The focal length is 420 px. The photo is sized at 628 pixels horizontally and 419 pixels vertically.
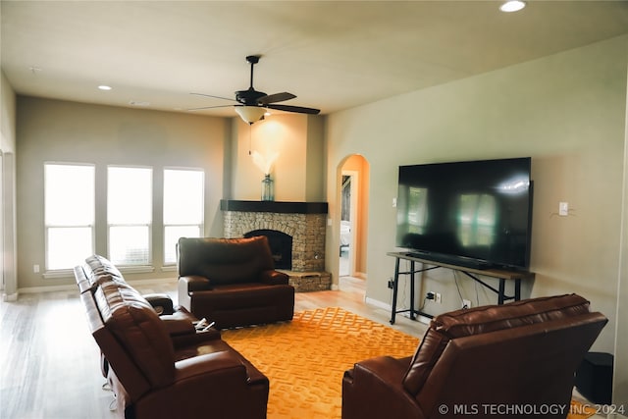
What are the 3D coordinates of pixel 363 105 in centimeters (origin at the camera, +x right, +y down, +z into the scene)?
(74, -155, 632)

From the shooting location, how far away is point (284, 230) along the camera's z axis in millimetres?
7188

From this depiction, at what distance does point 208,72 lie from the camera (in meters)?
4.70

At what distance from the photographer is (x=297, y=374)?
3.69 m

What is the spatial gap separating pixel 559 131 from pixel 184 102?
5.03m

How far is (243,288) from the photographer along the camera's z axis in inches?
194

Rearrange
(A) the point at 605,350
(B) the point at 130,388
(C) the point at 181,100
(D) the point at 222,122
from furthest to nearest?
(D) the point at 222,122
(C) the point at 181,100
(A) the point at 605,350
(B) the point at 130,388

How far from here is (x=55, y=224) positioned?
6660 mm

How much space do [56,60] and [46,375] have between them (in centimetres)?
310

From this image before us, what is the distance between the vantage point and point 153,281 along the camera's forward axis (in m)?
7.30

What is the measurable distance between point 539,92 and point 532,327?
2.78 metres

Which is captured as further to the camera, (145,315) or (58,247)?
(58,247)

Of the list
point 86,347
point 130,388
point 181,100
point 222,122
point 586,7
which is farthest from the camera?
point 222,122

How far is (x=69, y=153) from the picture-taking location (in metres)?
6.64

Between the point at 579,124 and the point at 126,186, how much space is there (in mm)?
6452

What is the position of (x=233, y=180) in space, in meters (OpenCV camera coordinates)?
(-1.50, -0.55, 7.88)

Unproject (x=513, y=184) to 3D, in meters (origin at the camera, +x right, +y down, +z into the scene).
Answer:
(1.86, -0.23, 3.96)

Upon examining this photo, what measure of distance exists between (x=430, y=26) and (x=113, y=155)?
18.3 feet

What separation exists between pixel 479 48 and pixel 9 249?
6402 mm

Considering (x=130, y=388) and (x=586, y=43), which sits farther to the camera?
(x=586, y=43)

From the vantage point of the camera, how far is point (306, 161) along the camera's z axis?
23.5ft

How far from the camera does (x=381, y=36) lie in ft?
11.6

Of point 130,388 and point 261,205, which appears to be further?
point 261,205
